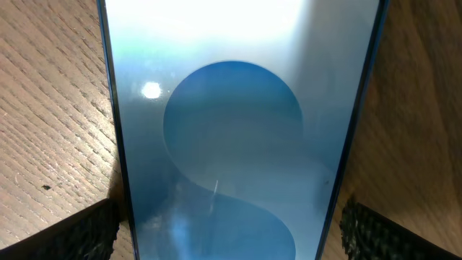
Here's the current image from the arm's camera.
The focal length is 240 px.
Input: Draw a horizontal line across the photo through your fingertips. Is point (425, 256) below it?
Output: Yes.
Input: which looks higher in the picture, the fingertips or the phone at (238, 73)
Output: In the picture, the phone at (238, 73) appears higher than the fingertips.
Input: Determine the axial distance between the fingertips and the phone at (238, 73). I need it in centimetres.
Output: That'd be 0.5cm.
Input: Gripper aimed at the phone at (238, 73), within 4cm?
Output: No.
